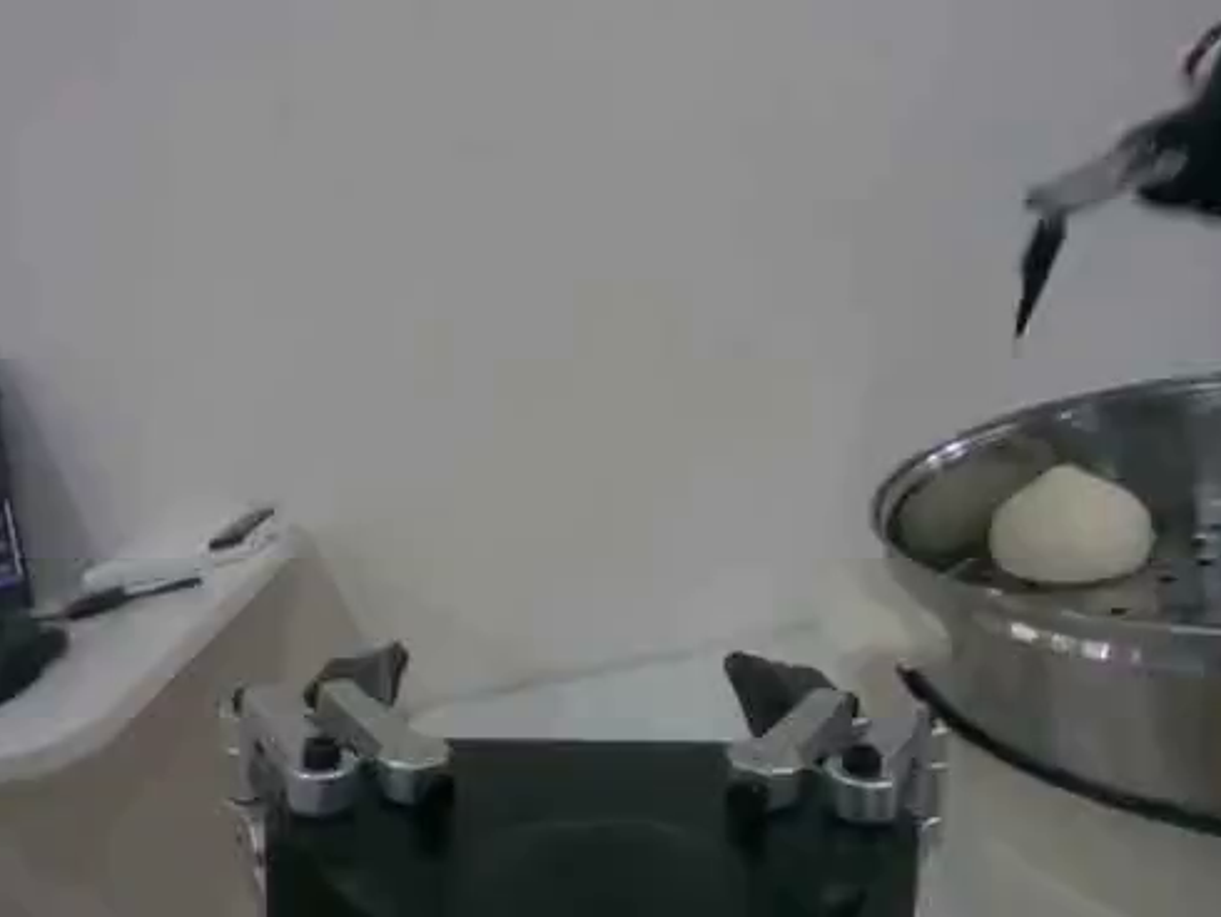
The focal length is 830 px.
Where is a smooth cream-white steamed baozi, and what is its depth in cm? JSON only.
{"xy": [1072, 527], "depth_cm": 42.6}
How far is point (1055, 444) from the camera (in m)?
0.470
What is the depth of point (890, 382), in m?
0.687
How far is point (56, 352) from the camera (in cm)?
78.8
